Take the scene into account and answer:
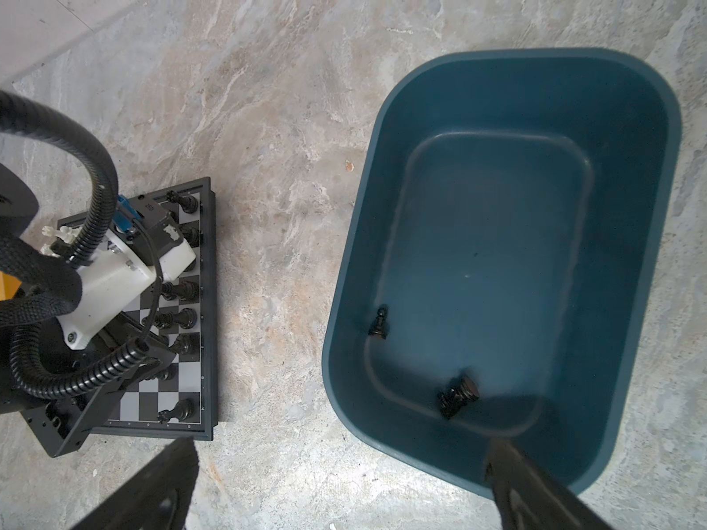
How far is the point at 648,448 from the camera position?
0.20 meters

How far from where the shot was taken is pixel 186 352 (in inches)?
11.36

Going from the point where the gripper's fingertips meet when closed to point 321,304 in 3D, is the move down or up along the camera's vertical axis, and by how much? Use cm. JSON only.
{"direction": "up", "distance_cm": 2.1}

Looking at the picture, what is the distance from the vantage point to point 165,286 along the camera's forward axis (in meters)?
0.30

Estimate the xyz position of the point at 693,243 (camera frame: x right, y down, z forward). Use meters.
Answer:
(0.225, -0.013, 0.210)

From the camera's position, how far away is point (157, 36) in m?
0.40

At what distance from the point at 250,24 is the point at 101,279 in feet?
1.07

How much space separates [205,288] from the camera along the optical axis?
0.29 meters

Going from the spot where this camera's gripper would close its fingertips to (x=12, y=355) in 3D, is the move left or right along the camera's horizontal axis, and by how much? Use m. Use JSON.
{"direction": "left", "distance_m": 0.168}

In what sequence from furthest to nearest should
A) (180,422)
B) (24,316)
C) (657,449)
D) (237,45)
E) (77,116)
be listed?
1. (77,116)
2. (237,45)
3. (180,422)
4. (657,449)
5. (24,316)

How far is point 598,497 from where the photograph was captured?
19.9 cm

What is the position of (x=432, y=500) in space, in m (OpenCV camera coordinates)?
(0.062, 0.174, 0.226)

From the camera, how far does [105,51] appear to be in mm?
433

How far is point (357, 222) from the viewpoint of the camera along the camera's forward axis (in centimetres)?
20.8

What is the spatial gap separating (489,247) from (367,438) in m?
0.16

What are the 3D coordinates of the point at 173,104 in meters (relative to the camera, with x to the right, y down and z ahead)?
(-0.227, -0.187, 0.376)

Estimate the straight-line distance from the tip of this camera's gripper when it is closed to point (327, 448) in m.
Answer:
0.19

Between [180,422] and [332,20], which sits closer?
[180,422]

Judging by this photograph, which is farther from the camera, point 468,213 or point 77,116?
point 77,116

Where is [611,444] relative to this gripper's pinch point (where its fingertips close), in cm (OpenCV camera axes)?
(13.7, 2.8, 6.1)

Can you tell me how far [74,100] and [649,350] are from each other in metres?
0.72

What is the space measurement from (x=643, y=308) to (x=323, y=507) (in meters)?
0.27

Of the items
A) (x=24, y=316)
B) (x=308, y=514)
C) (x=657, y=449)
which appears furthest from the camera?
(x=308, y=514)

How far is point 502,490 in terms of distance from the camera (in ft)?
0.26

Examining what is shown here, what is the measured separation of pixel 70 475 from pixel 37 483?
70 mm

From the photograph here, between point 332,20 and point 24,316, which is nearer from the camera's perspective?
point 24,316

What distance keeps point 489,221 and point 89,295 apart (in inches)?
11.07
